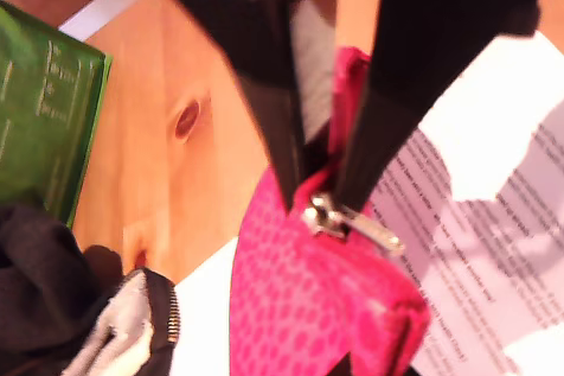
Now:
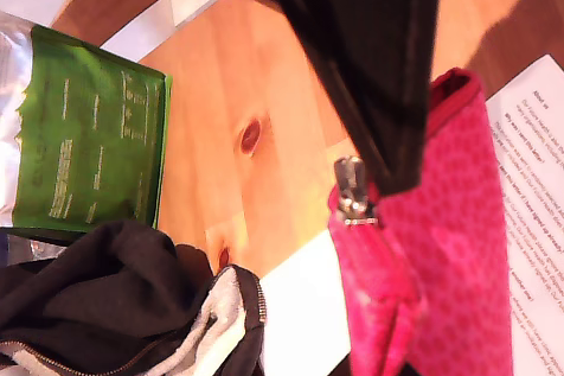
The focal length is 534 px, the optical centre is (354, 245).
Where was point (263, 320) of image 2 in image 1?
[174, 340]
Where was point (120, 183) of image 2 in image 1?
[27, 166]
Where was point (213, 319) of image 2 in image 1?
[112, 335]
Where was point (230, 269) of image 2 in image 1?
[140, 274]
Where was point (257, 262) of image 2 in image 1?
[175, 266]
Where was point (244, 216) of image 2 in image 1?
[169, 212]
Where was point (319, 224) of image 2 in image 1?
hidden
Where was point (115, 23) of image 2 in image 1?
[67, 8]
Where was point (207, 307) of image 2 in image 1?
[105, 319]
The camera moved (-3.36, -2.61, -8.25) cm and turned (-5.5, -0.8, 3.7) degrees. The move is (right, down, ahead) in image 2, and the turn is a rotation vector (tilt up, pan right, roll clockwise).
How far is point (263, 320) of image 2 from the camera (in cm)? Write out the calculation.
Match in image 1: (174, 340)
Lens distortion: small
Without the rotation = (174, 340) rotated by (5.5, 0.8, -3.7) degrees = (189, 298)
Disparity in x = 189 - 263 = -74 px
Pixels from centre = 189 - 354 = -165 px
Depth = (focal length * move right - pixels from centre * move ahead) / disparity = (534 * (-3.36) - (-165) * (-8.25)) / (-74) = (-1794.24 - 1361.25) / (-74) = -3155.49 / (-74) = 42.6 cm
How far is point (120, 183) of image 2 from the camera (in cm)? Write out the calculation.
Match in image 1: (27, 166)
Lens distortion: small
Without the rotation = (27, 166) rotated by (5.5, 0.8, -3.7) degrees = (26, 135)
Disparity in x = 26 - 120 = -94 px
Pixels from centre = 26 - 354 = -328 px
Depth = (focal length * move right - pixels from centre * move ahead) / disparity = (534 * (-3.36) - (-328) * (-8.25)) / (-94) = (-1794.24 - 2706) / (-94) = -4500.24 / (-94) = 47.9 cm
